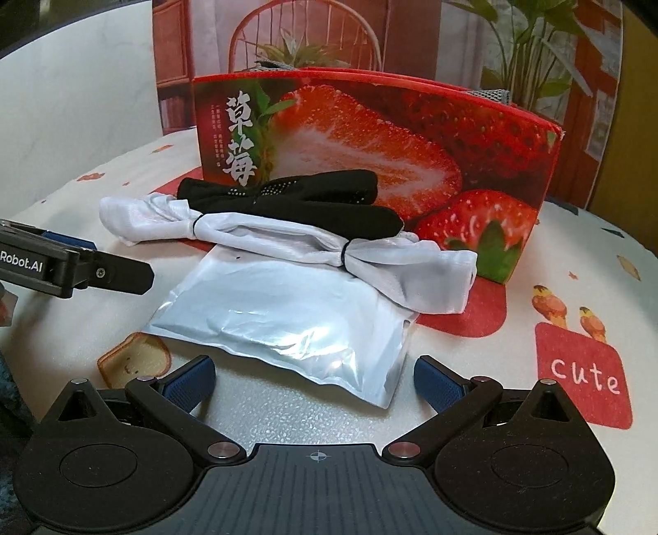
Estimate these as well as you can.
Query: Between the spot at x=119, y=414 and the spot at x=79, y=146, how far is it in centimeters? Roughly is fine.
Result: About 129 cm.
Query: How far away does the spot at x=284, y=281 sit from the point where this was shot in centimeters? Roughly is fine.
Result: About 19 cm.
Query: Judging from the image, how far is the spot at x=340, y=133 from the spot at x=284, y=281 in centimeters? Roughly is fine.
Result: About 11 cm.
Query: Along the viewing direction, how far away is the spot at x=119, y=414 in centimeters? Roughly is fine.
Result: About 7 cm.
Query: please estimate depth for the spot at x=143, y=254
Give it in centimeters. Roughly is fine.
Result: About 23 cm.
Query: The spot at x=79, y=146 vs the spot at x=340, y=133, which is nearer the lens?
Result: The spot at x=340, y=133.
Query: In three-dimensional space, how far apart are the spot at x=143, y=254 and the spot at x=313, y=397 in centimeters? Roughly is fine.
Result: About 19 cm.
